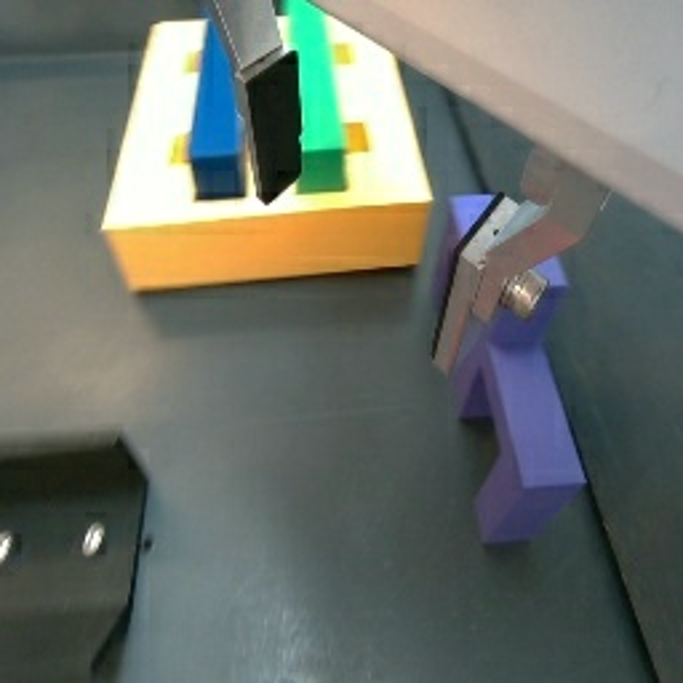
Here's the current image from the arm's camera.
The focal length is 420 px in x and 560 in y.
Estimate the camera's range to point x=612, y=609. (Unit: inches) 9.1 in.
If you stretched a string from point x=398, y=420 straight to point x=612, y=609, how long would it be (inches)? 5.6 in.
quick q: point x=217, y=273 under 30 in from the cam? Yes.
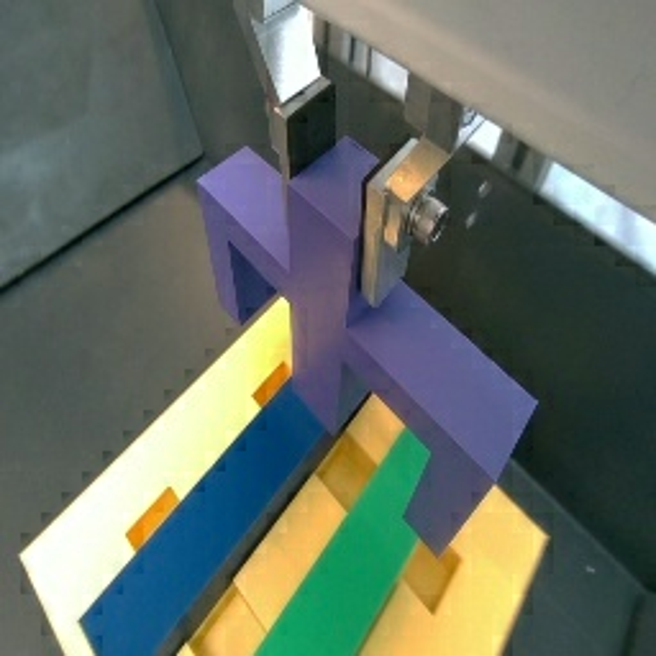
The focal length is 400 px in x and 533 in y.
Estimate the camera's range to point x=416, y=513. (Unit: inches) 6.8 in.
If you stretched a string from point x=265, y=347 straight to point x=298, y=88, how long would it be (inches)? 7.7 in.
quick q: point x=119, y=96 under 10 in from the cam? No.
